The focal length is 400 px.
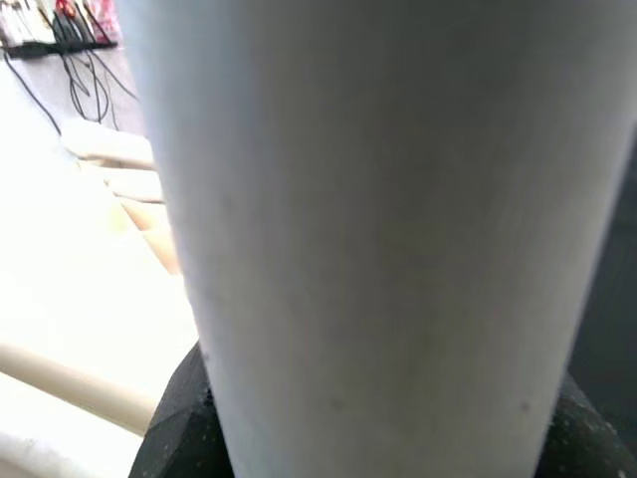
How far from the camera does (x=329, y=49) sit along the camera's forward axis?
0.040 meters

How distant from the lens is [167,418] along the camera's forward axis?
0.063m

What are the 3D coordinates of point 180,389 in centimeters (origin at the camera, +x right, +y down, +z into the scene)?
(-2.3, 2.6, 6.7)

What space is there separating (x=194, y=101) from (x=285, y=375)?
37 millimetres

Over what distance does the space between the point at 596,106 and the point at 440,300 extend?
27 millimetres

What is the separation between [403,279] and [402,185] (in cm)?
1.1

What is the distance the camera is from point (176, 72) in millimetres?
46

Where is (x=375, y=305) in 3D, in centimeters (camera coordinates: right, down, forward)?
(0.7, 0.8, 4.8)

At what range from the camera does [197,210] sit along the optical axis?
0.052 m

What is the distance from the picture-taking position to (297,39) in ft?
0.132

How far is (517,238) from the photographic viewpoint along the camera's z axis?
0.046 m

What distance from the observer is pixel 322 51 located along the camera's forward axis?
0.131 feet

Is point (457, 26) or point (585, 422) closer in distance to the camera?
point (457, 26)

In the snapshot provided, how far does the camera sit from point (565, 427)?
2.44 inches

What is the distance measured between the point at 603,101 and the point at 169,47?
48 millimetres

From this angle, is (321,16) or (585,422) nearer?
(321,16)

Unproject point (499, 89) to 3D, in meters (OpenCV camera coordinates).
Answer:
(0.018, -0.014, 0.040)

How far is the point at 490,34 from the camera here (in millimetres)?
39

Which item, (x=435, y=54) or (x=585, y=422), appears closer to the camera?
(x=435, y=54)

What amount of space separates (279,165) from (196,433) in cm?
4.3
